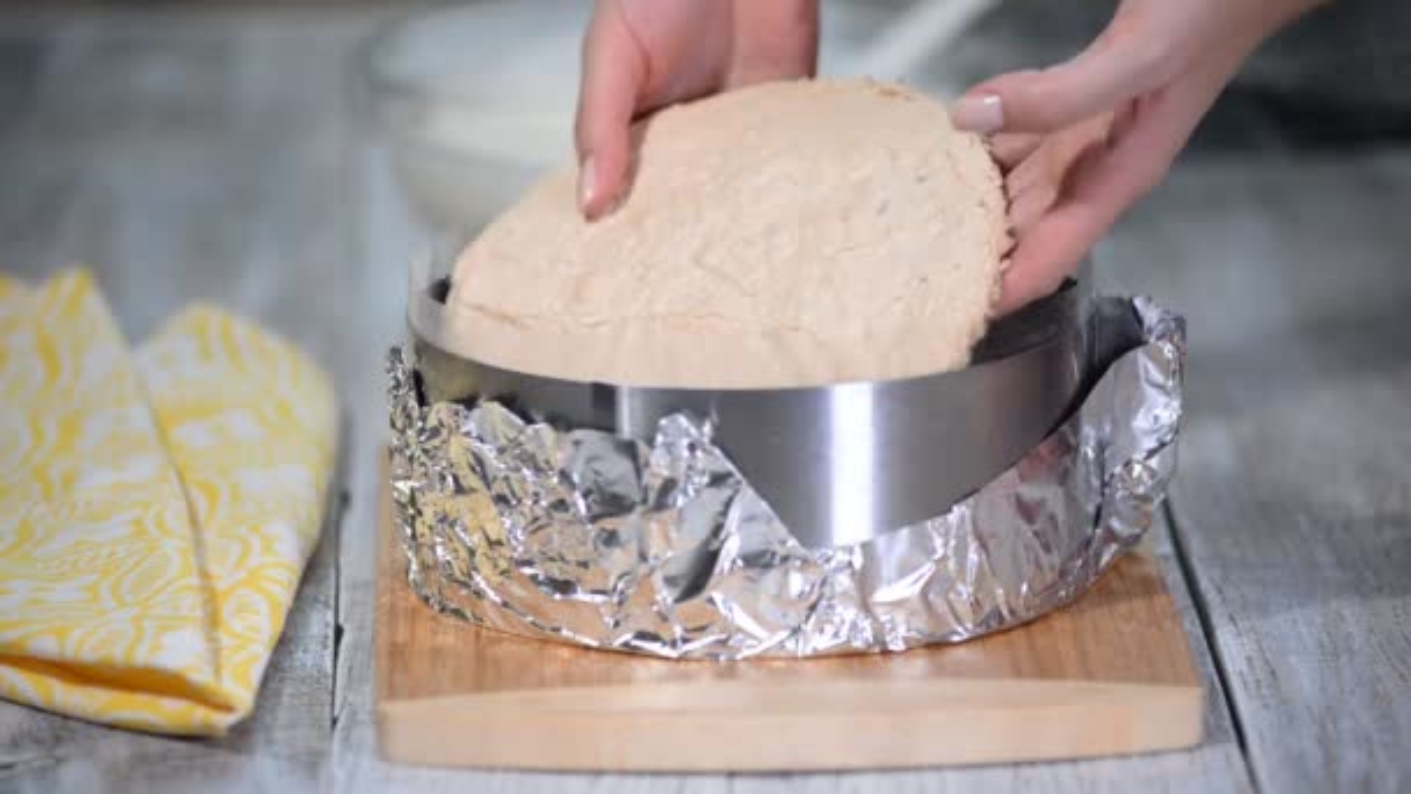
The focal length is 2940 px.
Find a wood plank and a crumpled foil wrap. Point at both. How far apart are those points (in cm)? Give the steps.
Wood plank: pixel (813, 704), depth ~ 78.1 cm
Crumpled foil wrap: pixel (739, 556), depth ~ 78.7 cm
Difference across the image ~ 4.4 cm
Depth difference = 78.7 - 78.1 = 0.6 cm
Distance = sqrt(difference across the image**2 + depth difference**2) = sqrt(4.4**2 + 0.6**2) = 4.4 cm
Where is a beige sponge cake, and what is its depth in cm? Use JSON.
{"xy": [753, 249], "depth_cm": 81.3}
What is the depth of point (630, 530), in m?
0.789
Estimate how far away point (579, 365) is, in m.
0.809
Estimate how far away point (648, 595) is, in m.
0.796
